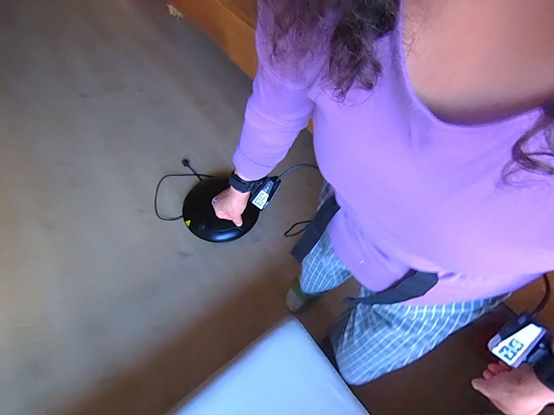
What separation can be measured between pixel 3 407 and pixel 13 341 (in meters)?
0.209

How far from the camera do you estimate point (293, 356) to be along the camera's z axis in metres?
0.697

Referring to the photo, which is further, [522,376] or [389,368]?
[389,368]

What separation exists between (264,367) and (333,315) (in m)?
0.410

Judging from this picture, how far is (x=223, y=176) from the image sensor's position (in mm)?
1367

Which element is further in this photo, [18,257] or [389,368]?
[18,257]

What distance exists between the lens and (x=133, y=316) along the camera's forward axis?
1.123 metres

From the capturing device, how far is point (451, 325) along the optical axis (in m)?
0.466

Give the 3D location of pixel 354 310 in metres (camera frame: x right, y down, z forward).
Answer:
(0.171, 0.227, 0.618)

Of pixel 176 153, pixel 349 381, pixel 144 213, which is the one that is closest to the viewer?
pixel 349 381

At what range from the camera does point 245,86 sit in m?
1.554

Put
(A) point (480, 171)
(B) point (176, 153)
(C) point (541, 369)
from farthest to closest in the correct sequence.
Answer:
(B) point (176, 153) > (C) point (541, 369) > (A) point (480, 171)

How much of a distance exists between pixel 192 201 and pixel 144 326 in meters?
0.543

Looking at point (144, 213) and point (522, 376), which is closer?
point (522, 376)

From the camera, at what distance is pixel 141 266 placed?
4.025ft

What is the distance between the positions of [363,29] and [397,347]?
1.777 ft

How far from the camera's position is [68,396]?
0.976 meters

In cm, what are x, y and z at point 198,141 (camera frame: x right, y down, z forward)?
(-42.0, -35.5, 151.0)

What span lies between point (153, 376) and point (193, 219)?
59.6 centimetres

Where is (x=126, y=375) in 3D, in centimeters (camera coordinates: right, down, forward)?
(-55.0, 61.2, 102.3)

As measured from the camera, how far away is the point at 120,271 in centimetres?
122.1

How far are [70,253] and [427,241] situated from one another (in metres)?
1.437

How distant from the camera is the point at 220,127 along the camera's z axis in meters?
1.553
